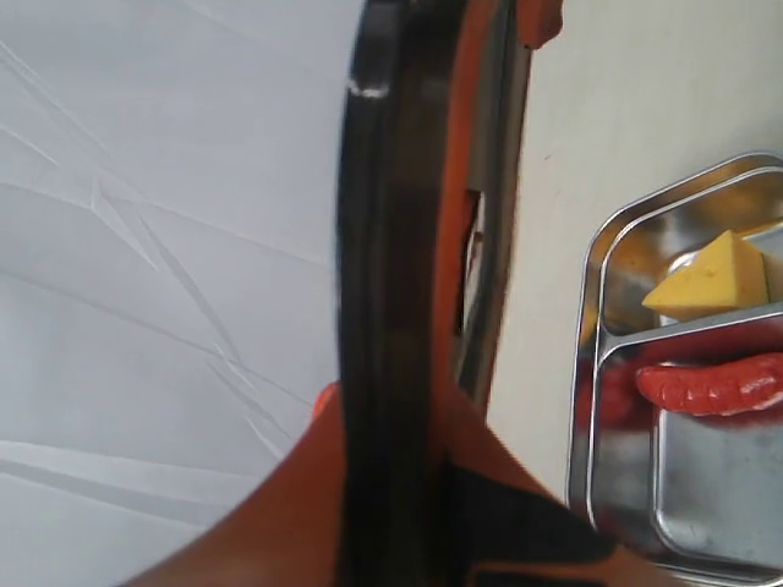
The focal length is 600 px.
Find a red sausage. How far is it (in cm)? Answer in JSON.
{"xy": [749, 384], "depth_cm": 32.6}
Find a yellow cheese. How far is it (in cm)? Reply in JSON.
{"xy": [724, 280], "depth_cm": 35.5}
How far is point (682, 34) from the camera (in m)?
0.527
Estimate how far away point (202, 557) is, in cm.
6.3
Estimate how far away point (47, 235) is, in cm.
61.9
